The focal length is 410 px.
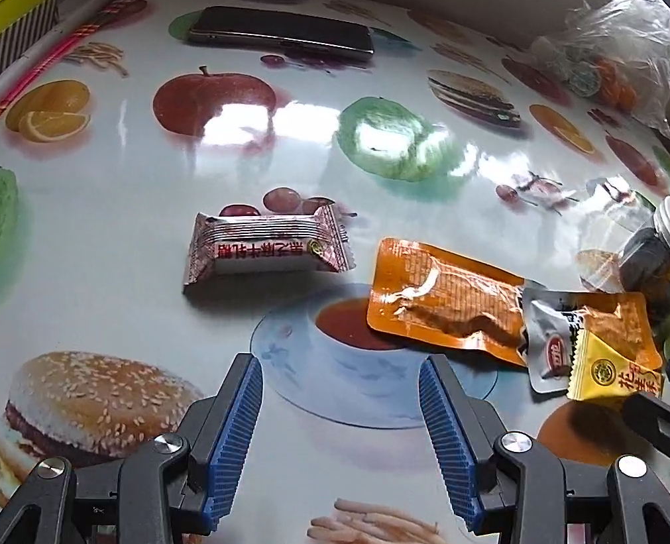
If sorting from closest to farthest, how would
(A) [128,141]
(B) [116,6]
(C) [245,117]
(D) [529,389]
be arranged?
(D) [529,389]
(A) [128,141]
(C) [245,117]
(B) [116,6]

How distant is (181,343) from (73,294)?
55 millimetres

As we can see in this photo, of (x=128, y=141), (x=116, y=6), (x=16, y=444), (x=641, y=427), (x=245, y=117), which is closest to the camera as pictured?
(x=16, y=444)

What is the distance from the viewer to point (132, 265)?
165 millimetres

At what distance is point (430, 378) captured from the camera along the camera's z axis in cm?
10.8

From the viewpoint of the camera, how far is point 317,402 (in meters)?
0.151

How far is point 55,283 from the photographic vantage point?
0.492ft

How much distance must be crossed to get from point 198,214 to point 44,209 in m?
0.087

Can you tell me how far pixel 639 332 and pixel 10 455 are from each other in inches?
13.08

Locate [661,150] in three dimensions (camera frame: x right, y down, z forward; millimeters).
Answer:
(454, -166, 415)

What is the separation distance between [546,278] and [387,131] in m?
0.140

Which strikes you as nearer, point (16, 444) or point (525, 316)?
point (16, 444)

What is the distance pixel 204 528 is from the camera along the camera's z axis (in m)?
0.065

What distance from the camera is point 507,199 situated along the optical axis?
250 millimetres

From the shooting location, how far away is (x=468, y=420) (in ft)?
0.286

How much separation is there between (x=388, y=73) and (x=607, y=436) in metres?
0.308

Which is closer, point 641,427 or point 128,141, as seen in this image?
point 641,427

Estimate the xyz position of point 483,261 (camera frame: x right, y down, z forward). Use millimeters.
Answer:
(81, -6, 213)

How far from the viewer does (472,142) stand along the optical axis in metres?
0.279

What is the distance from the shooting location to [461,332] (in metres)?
0.178

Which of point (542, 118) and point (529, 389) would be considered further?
point (542, 118)

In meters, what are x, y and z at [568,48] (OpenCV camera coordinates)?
(0.300, -0.286, 0.404)

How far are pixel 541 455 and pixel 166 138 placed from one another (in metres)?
0.231
